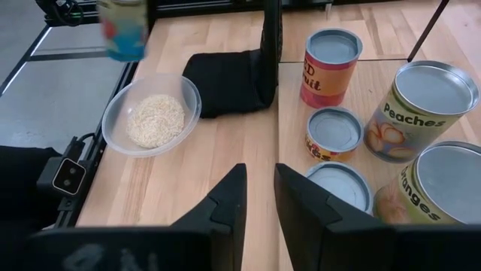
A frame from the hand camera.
Tell me the horizontal and vertical moves to align the end effector with the can at [433, 94].
Answer:
Right by 170 mm, up by 13 mm.
how far do I still have to push forward to be even with the can at [433, 94]
Answer:
127 mm.
